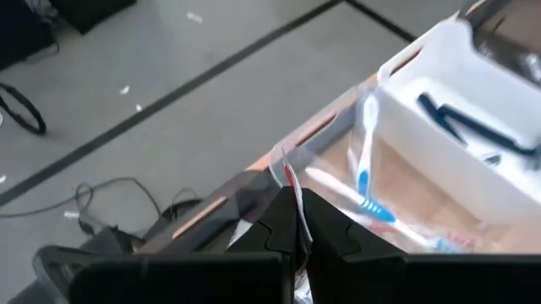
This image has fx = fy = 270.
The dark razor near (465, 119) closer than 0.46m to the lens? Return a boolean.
true
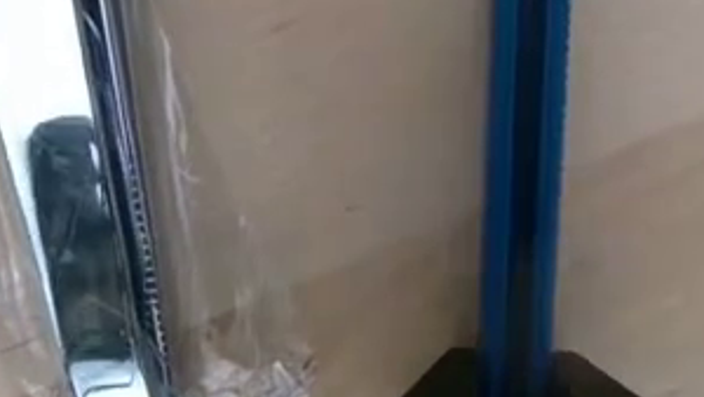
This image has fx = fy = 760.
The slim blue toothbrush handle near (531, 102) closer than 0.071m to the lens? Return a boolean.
false
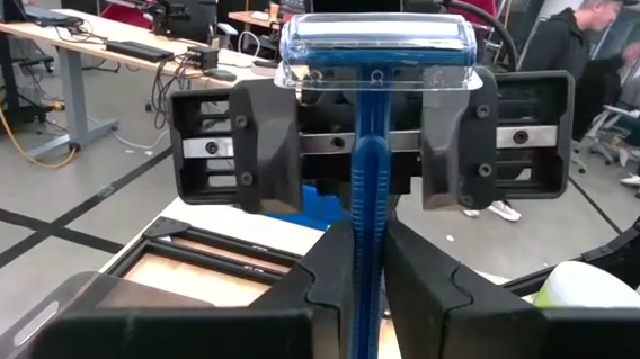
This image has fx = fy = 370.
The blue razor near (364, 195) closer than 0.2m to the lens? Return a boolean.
true
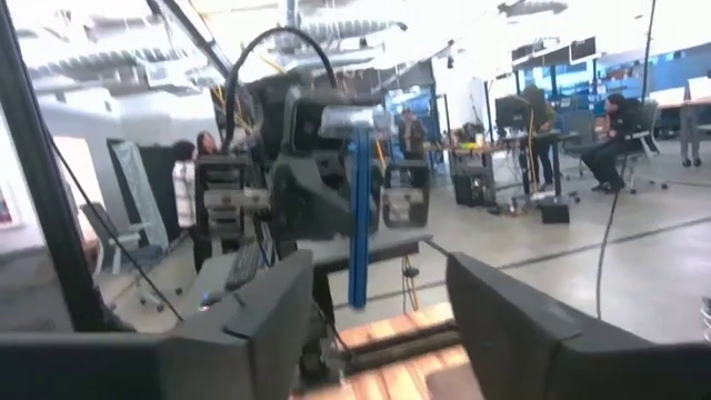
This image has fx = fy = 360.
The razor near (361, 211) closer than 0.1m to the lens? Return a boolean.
false
